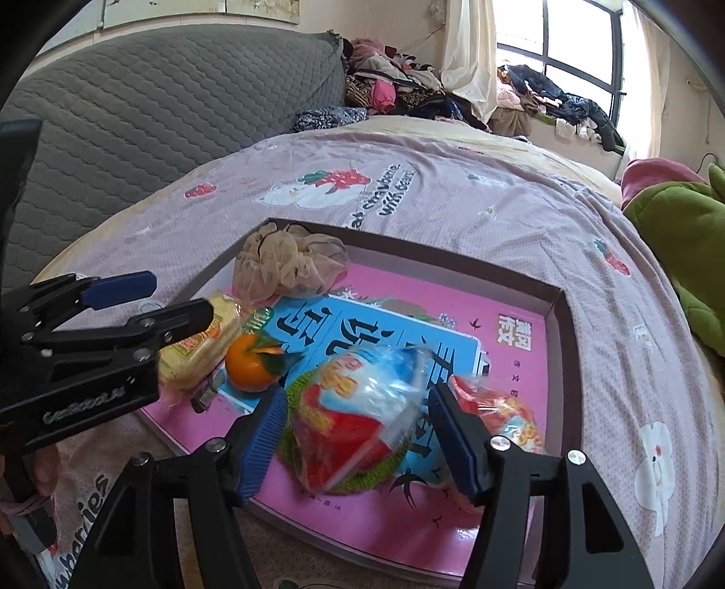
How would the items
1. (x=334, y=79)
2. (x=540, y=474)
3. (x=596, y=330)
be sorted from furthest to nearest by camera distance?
1. (x=334, y=79)
2. (x=596, y=330)
3. (x=540, y=474)

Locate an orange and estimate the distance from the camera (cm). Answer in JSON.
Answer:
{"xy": [249, 367], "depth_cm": 15.7}

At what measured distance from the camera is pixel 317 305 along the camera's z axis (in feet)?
0.73

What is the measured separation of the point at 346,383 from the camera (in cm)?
10.9

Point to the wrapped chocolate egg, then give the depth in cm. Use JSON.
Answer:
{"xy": [358, 417], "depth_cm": 10.2}

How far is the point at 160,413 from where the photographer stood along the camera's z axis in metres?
0.15

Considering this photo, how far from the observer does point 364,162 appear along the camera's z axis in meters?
0.47

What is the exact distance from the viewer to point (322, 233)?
0.26 m

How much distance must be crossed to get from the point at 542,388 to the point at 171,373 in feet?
0.83

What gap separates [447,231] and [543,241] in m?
0.13

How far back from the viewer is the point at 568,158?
5.306ft

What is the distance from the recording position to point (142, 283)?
0.15 meters

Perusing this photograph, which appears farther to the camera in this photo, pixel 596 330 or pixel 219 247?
pixel 219 247

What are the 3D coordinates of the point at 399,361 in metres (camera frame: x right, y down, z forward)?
(0.017, 0.020, 0.121)

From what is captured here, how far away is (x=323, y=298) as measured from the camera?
22.8 centimetres

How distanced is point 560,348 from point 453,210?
0.23m

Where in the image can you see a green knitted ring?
[390,469]

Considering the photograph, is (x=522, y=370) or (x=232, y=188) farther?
(x=232, y=188)

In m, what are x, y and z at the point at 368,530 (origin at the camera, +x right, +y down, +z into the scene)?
(0.004, 0.109, 0.112)

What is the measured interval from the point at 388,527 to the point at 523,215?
402mm
